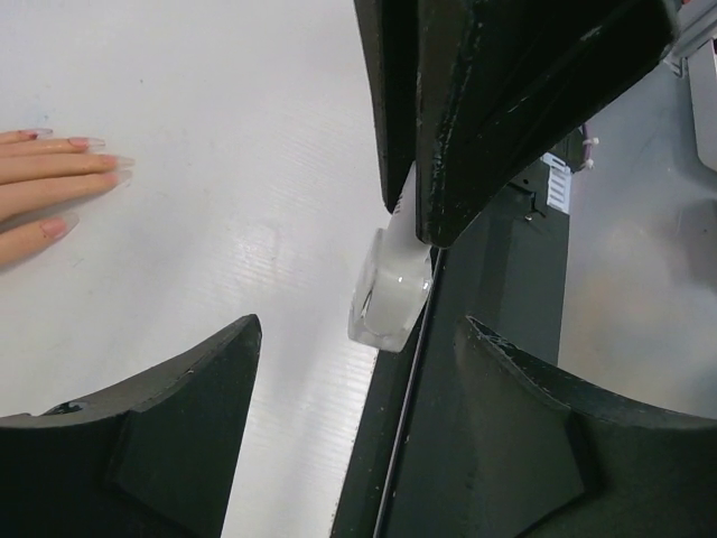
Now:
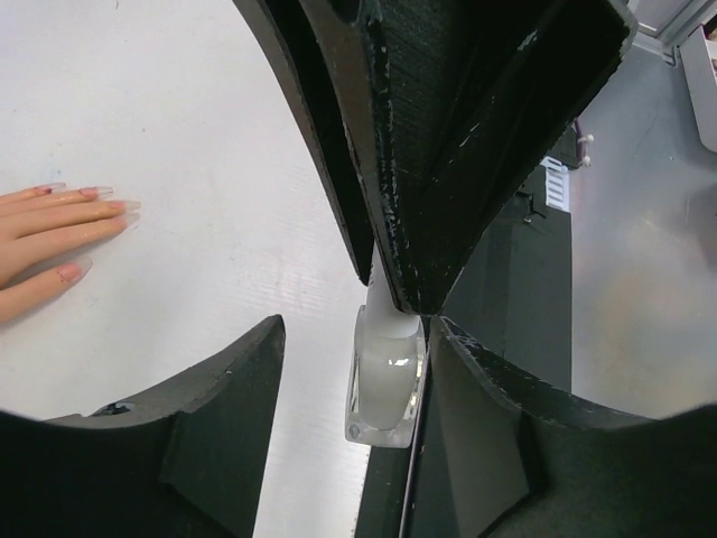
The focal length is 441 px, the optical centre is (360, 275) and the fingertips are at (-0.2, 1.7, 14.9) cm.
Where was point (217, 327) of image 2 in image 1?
[207, 300]
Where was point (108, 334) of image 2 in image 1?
[91, 297]
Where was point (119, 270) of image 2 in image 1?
[107, 230]
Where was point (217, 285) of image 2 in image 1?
[211, 255]
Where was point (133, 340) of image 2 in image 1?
[119, 306]
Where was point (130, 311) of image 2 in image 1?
[117, 274]
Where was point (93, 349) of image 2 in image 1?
[75, 312]
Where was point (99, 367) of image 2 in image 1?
[81, 331]
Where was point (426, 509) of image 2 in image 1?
[407, 499]
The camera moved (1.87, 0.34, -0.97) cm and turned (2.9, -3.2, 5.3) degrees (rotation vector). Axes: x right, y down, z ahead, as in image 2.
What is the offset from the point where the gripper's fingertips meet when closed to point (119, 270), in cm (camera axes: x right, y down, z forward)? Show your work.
In image 1: (107, 230)
Lens distortion: small
Corrected for the turn = (107, 230) rotated by (-2.9, 3.2, -5.3) degrees = (137, 275)
Parallax in x = 137 - 119 = 18 px
Pixels from centre = 137 - 360 = -223 px
Depth = (focal length * move right - pixels from centre * move ahead) / parallax = (441 * 1.87 - (-223) * (-0.97)) / 18 = (824.67 - 216.31) / 18 = 608.36 / 18 = 33.8 cm
Right of the camera ~ -18.7 cm
Down from the camera ~ -0.4 cm
From the fingertips = (right, down, depth) - fingertips = (-18.7, -0.4, 33.8) - (-0.2, 1.7, 14.9) = (-18.5, -2.1, 18.9) cm
Between the fingers? no
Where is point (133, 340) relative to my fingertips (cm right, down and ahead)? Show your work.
In image 1: (119, 306)
Lens distortion: small
Corrected for the turn = (119, 306) rotated by (-2.9, 3.2, -5.3) degrees = (153, 348)
Parallax in x = 153 - 133 = 20 px
Pixels from centre = 153 - 360 = -207 px
Depth = (focal length * move right - pixels from centre * move ahead) / parallax = (441 * 1.87 - (-207) * (-0.97)) / 20 = (824.67 - 200.79) / 20 = 623.88 / 20 = 31.2 cm
Right of the camera = (x - centre x) * depth / focal length = (133 - 360) * 31.2 / 441 = -16.1 cm
Down from the camera = (y - centre y) * depth / focal length = (340 - 275) * 31.2 / 441 = 4.6 cm
From the fingertips = (right, down, depth) - fingertips = (-16.1, 4.6, 31.2) - (-0.2, 1.7, 14.9) = (-15.9, 2.9, 16.3) cm
Between the fingers? no
